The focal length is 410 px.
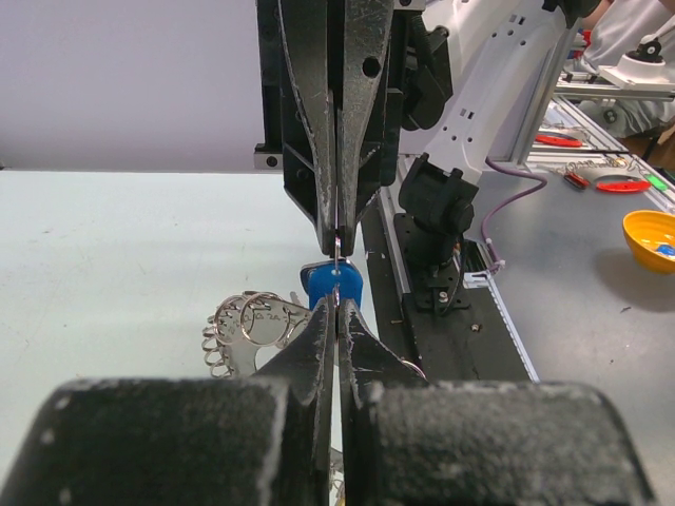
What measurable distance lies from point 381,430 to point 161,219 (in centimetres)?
66.7

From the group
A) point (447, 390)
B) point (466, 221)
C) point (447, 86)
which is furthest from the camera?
point (466, 221)

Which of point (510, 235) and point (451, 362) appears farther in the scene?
point (510, 235)

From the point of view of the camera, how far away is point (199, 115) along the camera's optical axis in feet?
2.443

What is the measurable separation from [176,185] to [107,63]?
225 mm

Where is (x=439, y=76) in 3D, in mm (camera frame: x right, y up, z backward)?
(74, 137, -311)

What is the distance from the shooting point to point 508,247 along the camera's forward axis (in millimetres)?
629

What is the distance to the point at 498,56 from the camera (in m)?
0.438

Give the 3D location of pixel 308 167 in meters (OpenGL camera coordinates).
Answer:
(-0.016, 0.044, -0.202)

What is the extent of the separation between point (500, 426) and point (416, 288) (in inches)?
20.19

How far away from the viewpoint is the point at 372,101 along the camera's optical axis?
0.575 feet

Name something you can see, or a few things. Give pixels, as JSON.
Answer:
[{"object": "blue key", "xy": [334, 279]}]

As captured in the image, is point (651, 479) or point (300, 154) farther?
point (651, 479)

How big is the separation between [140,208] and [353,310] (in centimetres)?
62.7

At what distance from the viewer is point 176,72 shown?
69.5 cm

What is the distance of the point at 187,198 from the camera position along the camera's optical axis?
0.680 m

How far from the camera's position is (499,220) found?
2.225ft

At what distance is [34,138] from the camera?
75.5 centimetres
